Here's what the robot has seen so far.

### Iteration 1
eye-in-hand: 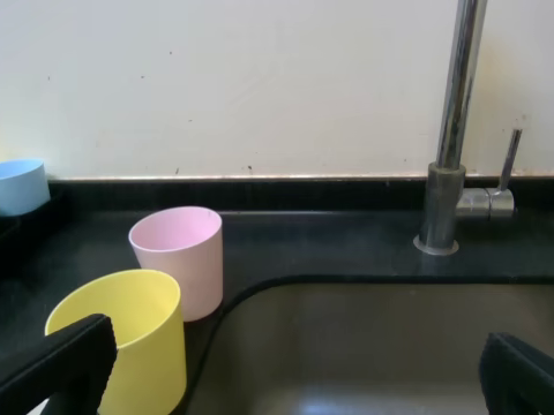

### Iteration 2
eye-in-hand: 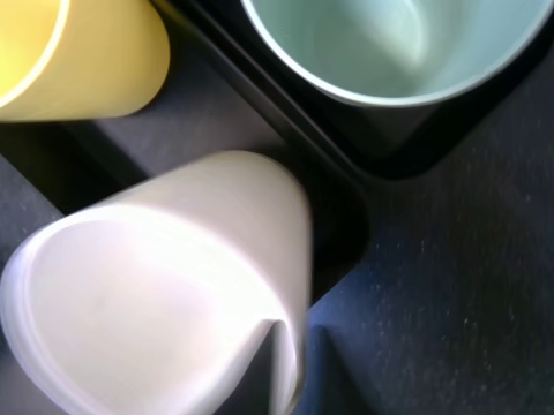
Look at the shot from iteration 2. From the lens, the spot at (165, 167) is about 18 centimeters away.
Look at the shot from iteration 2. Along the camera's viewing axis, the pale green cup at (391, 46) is 16 centimeters out.
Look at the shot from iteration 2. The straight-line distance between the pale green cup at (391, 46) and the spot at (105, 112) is 12 centimeters.
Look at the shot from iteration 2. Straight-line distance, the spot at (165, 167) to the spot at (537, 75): 17 centimeters.
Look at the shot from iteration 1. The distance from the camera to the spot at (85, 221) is 53 centimeters.
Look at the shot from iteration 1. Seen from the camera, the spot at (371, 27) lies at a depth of 45 centimeters.
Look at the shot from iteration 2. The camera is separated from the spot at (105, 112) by 15 centimeters.
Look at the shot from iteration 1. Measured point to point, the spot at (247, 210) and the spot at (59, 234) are 24 centimeters apart.
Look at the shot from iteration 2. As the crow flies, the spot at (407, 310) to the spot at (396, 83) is 11 centimeters.
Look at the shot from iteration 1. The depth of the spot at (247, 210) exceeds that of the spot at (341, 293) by 15 centimeters.
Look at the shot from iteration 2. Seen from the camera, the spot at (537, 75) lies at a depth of 16 centimeters.
